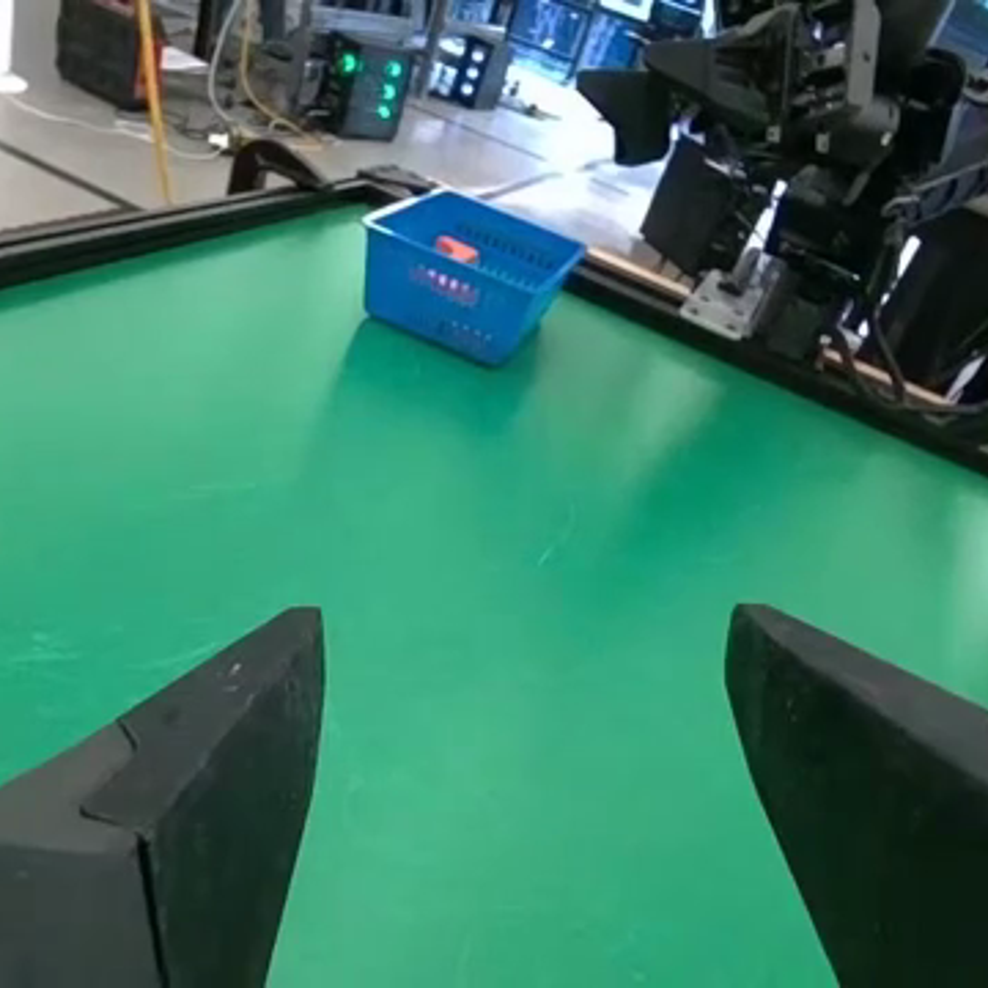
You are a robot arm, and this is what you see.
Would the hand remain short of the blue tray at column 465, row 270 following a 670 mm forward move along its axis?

No.

